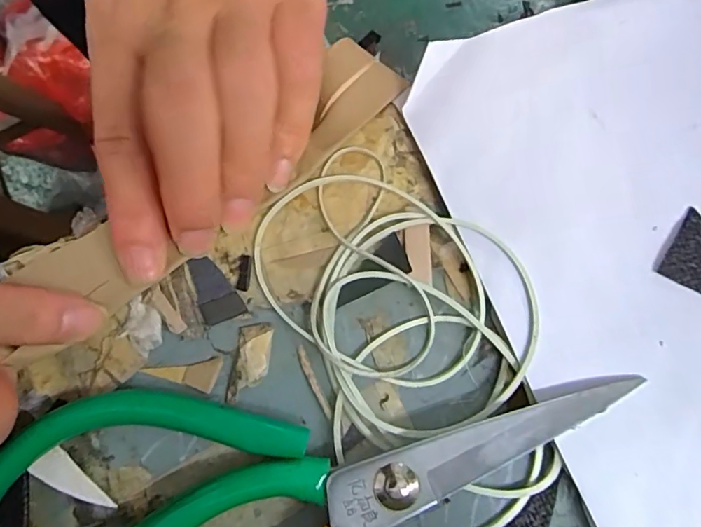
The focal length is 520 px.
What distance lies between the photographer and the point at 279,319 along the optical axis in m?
0.161

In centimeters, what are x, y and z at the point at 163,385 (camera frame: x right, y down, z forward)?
(-5.7, 3.7, 15.4)

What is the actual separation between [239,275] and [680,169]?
14.2cm

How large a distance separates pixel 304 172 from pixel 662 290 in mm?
115

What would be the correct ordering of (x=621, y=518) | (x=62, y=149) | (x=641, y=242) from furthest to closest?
1. (x=62, y=149)
2. (x=641, y=242)
3. (x=621, y=518)

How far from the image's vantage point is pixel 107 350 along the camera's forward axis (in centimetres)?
15.6

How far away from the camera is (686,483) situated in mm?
142

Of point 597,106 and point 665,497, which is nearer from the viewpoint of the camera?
point 665,497

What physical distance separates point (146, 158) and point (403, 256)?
84mm

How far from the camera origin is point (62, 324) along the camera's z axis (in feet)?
0.480

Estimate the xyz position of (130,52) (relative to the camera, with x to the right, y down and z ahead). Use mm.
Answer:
(-65, -62, 153)

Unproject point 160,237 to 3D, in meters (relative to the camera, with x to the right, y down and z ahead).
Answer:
(-0.059, -0.008, 0.158)

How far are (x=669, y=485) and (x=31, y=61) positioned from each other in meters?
0.914

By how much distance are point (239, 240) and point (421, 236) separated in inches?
2.31

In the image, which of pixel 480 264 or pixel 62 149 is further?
pixel 62 149

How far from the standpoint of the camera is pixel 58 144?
90.0 centimetres

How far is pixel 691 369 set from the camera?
0.150 metres

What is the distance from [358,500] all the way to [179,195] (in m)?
0.097

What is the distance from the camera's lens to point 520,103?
0.176 m

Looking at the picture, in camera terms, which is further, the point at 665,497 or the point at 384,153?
the point at 384,153

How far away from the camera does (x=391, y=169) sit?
175mm

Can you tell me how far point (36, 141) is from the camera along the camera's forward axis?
878 mm

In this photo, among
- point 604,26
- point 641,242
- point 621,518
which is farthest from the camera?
point 604,26
